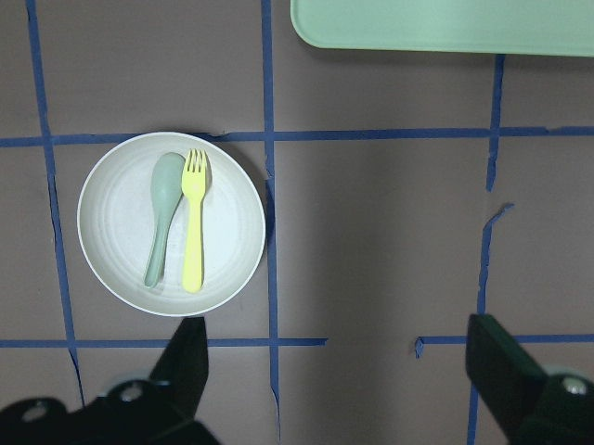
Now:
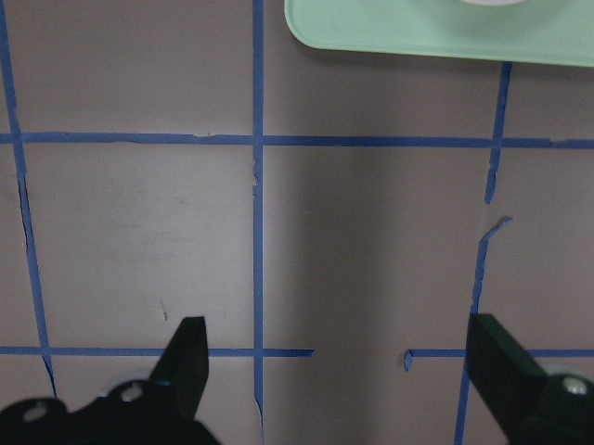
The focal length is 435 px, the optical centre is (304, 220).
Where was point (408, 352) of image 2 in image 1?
[419, 339]
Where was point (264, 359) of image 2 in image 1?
[280, 348]
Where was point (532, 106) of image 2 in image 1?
[527, 96]
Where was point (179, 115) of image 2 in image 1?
[196, 115]
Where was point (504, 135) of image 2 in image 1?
[501, 125]
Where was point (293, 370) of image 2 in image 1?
[308, 359]
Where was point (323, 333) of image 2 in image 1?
[335, 321]
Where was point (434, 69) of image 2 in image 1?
[433, 64]
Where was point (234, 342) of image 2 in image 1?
[250, 332]
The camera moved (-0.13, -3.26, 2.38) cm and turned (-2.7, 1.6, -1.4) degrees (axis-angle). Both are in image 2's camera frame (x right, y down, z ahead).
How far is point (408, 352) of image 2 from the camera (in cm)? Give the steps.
Same point in image 1: (419, 339)
Lens distortion: small
Without the rotation = (419, 339) rotated by (2.7, -1.6, 1.4) degrees = (402, 319)
Parallax in y = 319 - 352 = -33 px
Pixels from centre = 319 - 220 = 99 px
Depth = (focal length · move down - pixels from centre · move ahead) / parallax = (435 · (-3.26) - 99 · 2.38) / (-33) = (-1418.1 - 235.62) / (-33) = -1653.72 / (-33) = 50.1 cm
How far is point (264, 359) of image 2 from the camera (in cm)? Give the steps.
Same point in image 1: (280, 348)
Lens distortion: small
Without the rotation = (280, 348) rotated by (2.7, -1.6, 1.4) degrees = (265, 325)
Parallax in y = 325 - 359 = -34 px
Pixels from centre = 325 - 220 = 105 px
Depth = (focal length · move down - pixels from centre · move ahead) / parallax = (435 · (-3.26) - 105 · 2.38) / (-34) = (-1418.1 - 249.9) / (-34) = -1668 / (-34) = 49.1 cm
